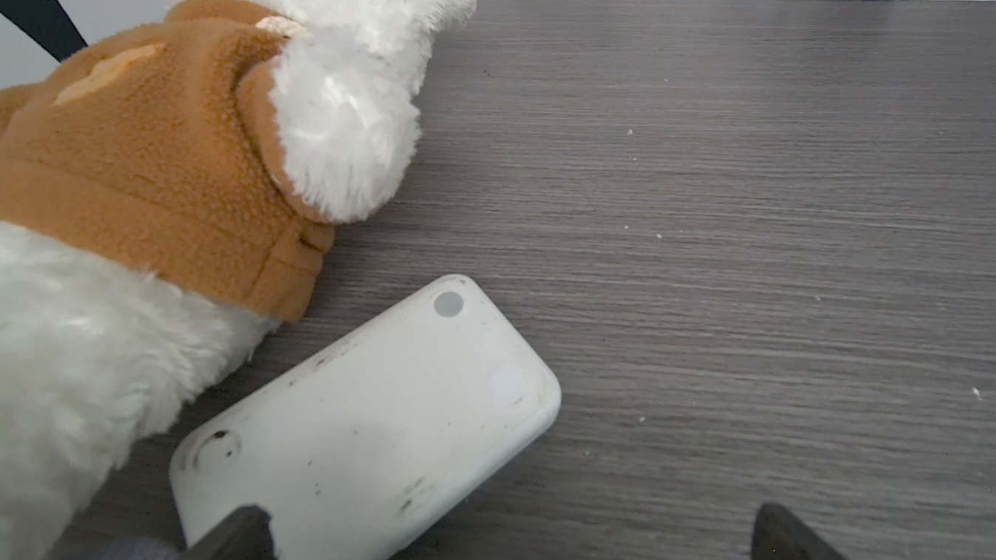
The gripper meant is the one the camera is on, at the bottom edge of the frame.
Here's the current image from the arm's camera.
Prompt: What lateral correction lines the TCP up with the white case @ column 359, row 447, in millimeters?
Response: 41 mm left

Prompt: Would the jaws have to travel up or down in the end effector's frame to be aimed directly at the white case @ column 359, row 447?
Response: down

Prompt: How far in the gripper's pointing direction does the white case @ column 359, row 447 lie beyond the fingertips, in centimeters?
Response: 4.5 cm

